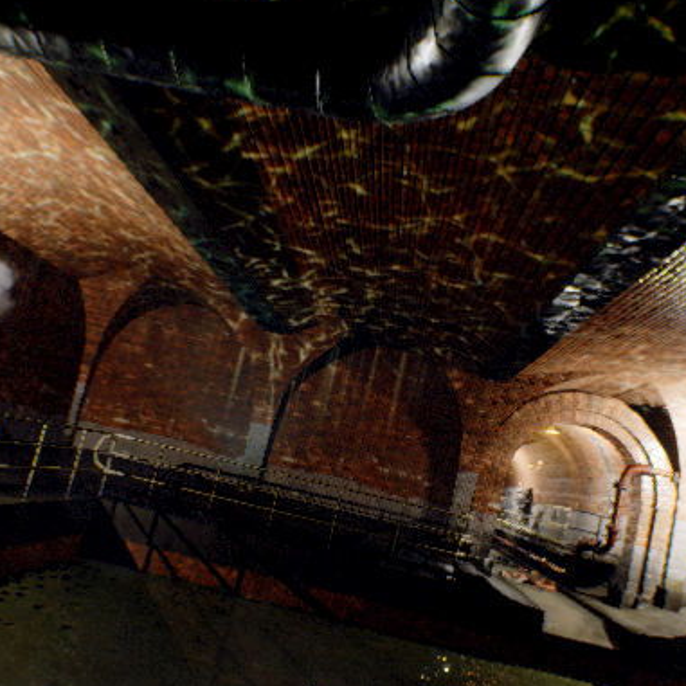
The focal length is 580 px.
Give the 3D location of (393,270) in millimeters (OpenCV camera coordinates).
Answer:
(783, -1051, 9004)

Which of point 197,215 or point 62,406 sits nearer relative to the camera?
point 197,215

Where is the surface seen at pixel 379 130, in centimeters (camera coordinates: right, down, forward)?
(34, -192, 561)

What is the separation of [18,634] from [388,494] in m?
7.76

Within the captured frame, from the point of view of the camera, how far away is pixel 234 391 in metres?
14.1

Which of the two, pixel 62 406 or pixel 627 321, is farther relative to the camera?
pixel 62 406

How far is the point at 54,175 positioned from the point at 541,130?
22.5 ft

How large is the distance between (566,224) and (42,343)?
1108cm

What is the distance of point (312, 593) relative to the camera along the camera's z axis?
1073 cm

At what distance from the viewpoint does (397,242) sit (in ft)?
26.0

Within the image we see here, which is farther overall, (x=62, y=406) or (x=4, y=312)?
(x=62, y=406)

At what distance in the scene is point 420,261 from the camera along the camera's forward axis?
835cm

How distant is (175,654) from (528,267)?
959cm

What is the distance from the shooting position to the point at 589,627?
10922 mm

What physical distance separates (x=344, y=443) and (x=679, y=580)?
819cm

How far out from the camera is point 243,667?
10493 mm

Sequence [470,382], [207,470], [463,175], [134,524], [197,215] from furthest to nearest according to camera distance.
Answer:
[207,470] → [470,382] → [134,524] → [197,215] → [463,175]

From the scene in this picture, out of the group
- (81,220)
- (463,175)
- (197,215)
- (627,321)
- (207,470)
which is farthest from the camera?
(207,470)

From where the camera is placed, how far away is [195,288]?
12.8 meters

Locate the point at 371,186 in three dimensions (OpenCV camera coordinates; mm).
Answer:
(330, -1687, 6652)

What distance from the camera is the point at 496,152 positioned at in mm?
5337

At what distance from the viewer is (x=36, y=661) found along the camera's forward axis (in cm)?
1019

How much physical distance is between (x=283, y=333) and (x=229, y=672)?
7.09 metres
